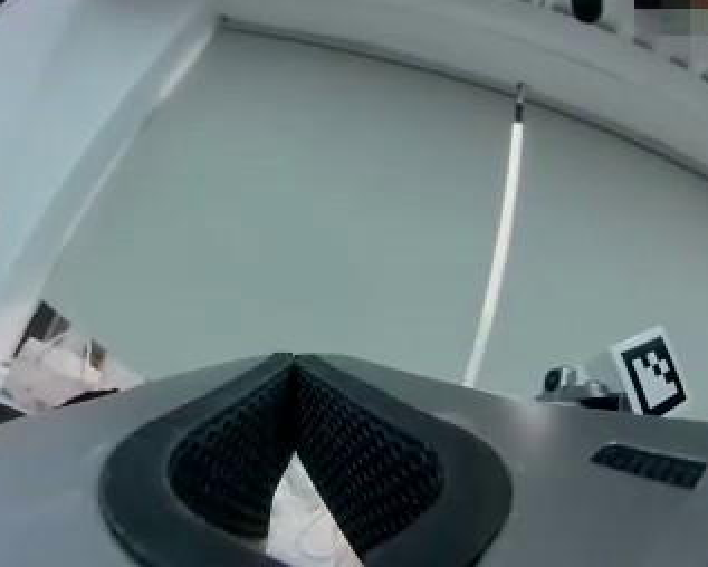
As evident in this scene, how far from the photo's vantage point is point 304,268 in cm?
122.8

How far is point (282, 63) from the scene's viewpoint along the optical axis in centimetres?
140.7

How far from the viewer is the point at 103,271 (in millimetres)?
1175

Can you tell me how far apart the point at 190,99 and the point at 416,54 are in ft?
3.826

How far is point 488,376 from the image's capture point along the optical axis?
47.11 inches

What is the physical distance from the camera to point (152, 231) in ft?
3.997

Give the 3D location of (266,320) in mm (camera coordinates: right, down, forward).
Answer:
(-302, 138, 1189)

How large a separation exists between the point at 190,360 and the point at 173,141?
3.198ft

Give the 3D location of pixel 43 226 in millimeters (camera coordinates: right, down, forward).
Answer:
(-1259, -158, 1019)

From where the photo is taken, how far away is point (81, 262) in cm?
117.2

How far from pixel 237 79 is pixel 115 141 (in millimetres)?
687

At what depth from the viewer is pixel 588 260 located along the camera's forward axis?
1.294 m

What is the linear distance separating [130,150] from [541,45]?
1.998 metres

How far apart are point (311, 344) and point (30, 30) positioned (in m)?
2.747

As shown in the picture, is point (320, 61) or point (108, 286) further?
point (320, 61)

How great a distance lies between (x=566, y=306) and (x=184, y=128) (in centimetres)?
178.9

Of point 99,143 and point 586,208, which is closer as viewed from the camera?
point 99,143

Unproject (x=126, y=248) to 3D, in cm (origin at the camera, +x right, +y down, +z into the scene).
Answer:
(-93.2, -10.1, 119.7)

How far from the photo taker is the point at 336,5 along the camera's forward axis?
1274mm

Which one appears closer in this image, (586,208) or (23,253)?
(23,253)

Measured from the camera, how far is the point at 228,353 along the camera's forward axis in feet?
3.812
